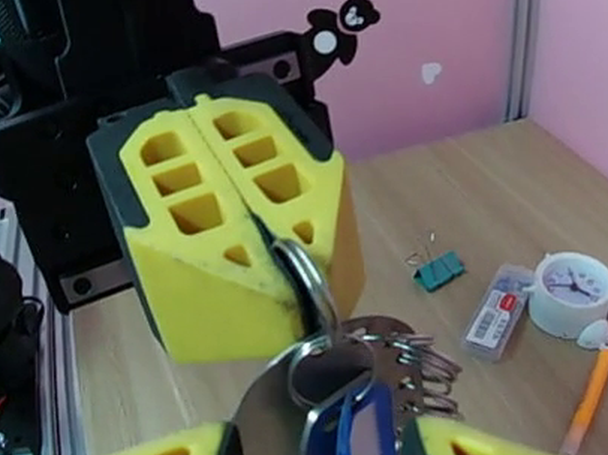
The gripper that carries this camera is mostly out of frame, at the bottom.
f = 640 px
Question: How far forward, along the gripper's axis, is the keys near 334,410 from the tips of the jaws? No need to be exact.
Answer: 2 cm.

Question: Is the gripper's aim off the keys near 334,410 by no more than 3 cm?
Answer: Yep.

